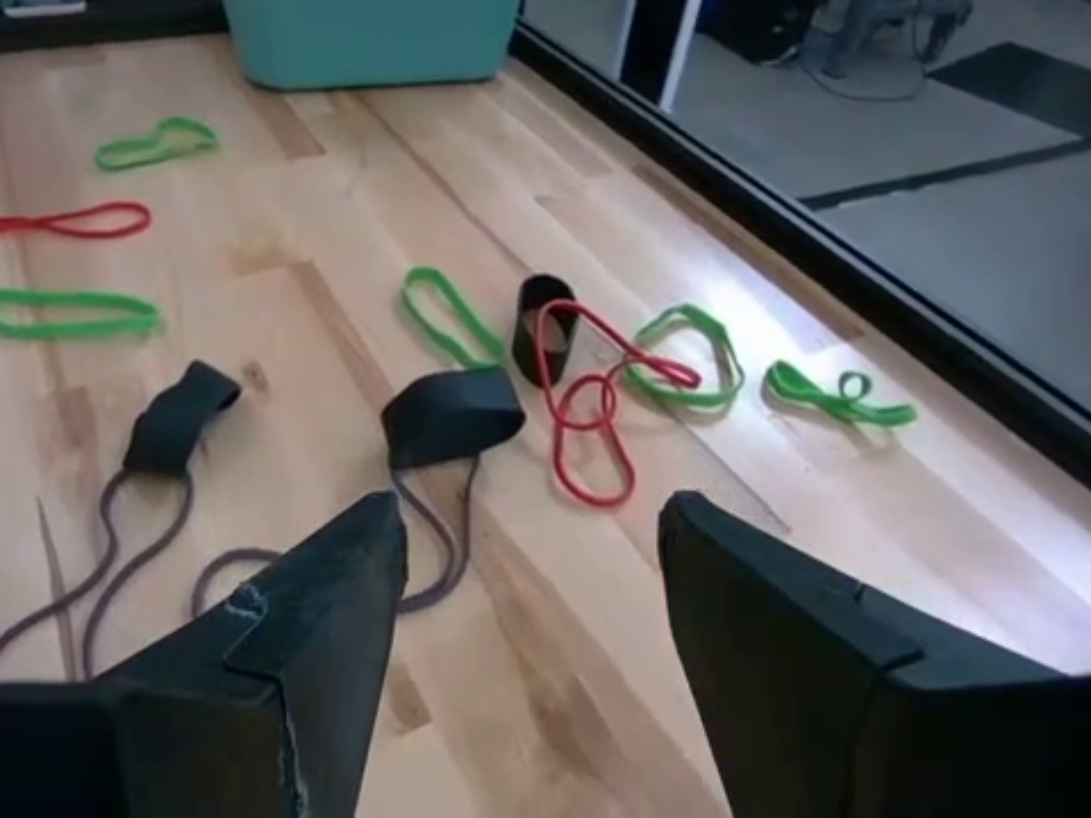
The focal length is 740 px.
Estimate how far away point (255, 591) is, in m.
0.073
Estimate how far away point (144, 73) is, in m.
0.481
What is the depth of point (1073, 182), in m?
2.314
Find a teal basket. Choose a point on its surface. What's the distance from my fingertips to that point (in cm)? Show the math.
Where the fingertips would meet: pixel (544, 531), depth ≈ 10.9 cm
Teal basket: pixel (312, 44), depth ≈ 45.1 cm
Ahead = object depth - fingertip depth = 45.1 - 10.9 = 34.2 cm
Right of the fingertips ≈ -10.9 cm
Down from the fingertips ≈ -24.0 cm
Distance = sqrt(ahead^2 + right^2 + down^2) = sqrt(34.2^2 + (-10.9)^2 + (-24.0)^2) = 43.2 cm
